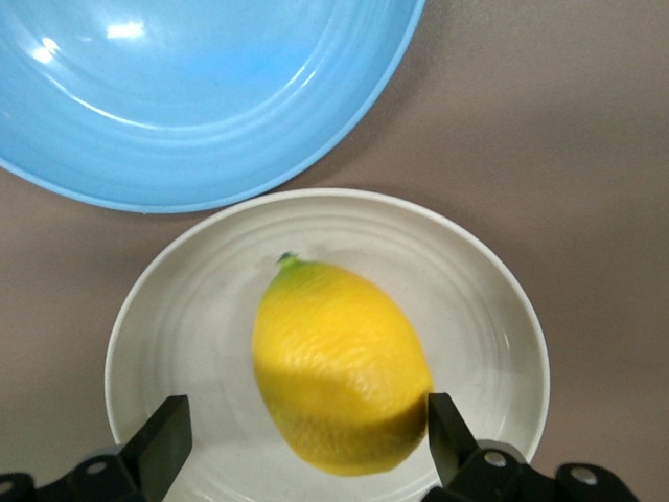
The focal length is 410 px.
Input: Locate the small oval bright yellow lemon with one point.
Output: (340,365)
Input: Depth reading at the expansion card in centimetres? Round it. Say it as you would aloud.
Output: No expansion card visible.
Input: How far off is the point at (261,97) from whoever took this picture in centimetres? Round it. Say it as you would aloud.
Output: Sixteen centimetres.
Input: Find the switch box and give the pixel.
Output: No switch box in view.
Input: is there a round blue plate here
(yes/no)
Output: Yes.
